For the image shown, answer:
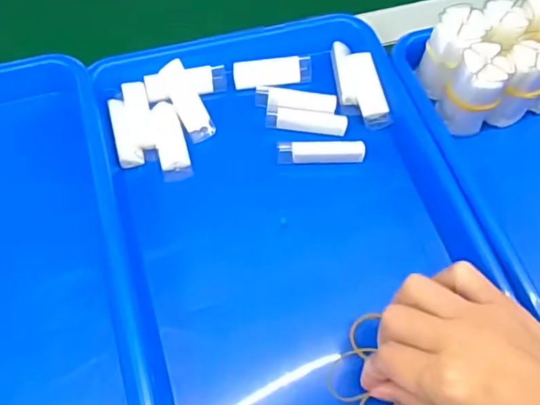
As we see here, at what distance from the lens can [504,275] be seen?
367mm

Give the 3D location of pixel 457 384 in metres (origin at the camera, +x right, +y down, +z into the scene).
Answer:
(0.091, 0.088, 0.271)

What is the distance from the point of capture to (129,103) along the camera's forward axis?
0.41m

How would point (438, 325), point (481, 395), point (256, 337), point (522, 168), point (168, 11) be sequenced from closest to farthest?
point (481, 395)
point (438, 325)
point (256, 337)
point (522, 168)
point (168, 11)

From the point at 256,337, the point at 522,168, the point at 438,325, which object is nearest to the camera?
the point at 438,325

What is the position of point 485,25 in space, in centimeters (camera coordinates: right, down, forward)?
(15.5, -13.0, 39.1)

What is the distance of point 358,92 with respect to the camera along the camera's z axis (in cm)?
43.5

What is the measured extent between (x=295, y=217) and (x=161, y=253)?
10.1 centimetres

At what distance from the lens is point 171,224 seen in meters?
0.39

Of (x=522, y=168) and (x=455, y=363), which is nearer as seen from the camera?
(x=455, y=363)

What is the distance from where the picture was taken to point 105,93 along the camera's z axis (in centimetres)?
41.5

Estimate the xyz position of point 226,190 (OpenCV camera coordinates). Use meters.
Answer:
(-0.034, -0.010, 0.405)

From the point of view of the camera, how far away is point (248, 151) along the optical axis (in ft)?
1.37

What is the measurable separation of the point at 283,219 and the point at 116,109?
0.16 metres

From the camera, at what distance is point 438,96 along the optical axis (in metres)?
0.43

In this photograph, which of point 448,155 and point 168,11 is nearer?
point 448,155

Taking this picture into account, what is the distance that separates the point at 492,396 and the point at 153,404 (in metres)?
0.18

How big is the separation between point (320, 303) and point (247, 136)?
0.14m

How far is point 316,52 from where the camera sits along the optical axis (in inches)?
18.02

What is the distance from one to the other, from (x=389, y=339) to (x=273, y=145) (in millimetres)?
176

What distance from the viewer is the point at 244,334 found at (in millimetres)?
367

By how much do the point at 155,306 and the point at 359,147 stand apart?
0.19 meters

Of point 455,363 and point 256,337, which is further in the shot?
point 256,337
